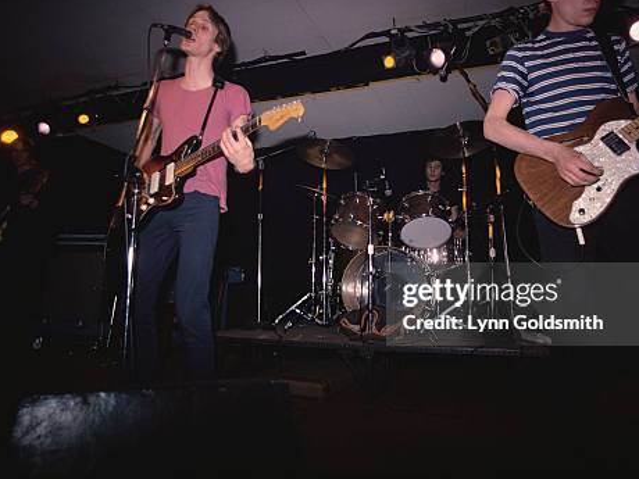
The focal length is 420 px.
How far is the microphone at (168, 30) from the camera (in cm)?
247.7
